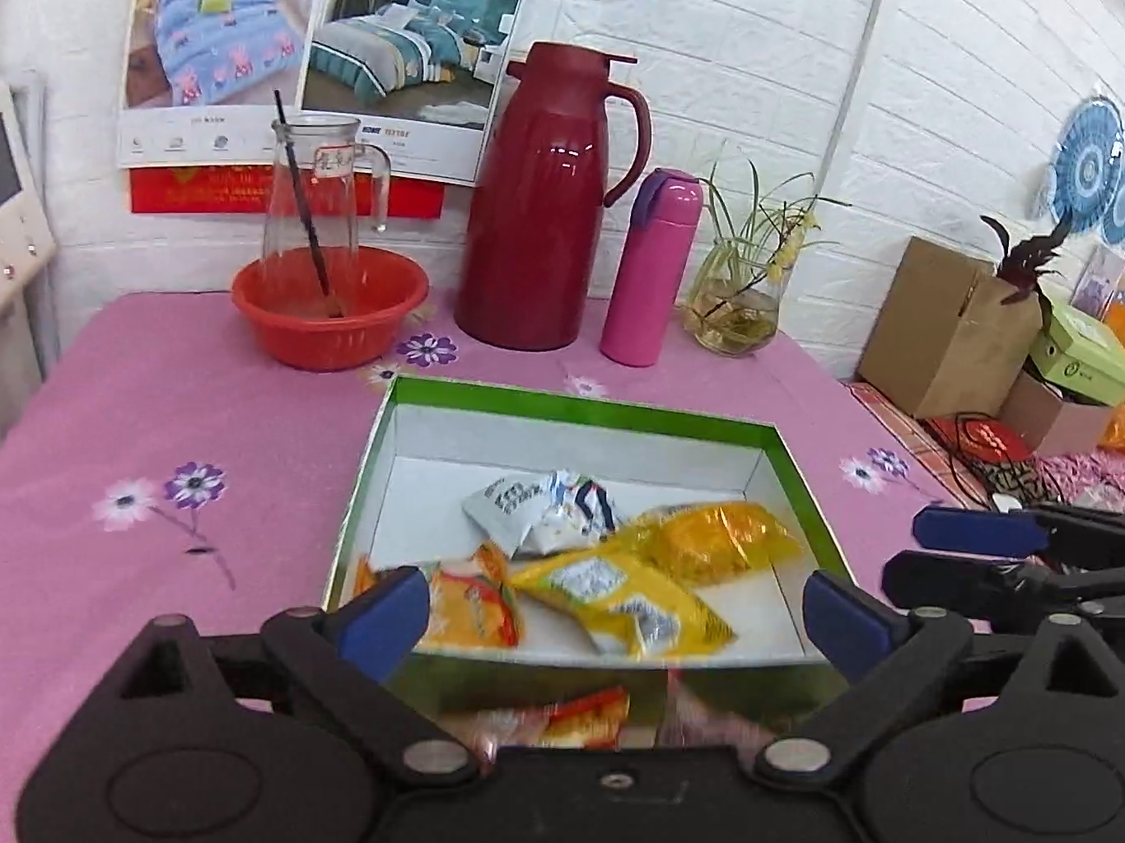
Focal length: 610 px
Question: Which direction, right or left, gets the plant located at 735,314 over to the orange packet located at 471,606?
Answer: left

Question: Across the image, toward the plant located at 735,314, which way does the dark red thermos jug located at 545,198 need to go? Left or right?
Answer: right

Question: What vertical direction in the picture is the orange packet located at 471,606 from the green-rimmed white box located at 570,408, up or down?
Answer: down

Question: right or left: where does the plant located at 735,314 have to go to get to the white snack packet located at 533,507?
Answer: left

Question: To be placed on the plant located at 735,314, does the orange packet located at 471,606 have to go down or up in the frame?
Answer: up

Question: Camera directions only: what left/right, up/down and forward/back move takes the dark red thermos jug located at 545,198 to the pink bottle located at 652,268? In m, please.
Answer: right: 0.101 / down: 0.061 / forward: 0.033

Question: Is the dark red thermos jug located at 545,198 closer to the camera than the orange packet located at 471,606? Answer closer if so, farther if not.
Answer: farther

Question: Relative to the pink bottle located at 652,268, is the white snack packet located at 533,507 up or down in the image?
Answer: down

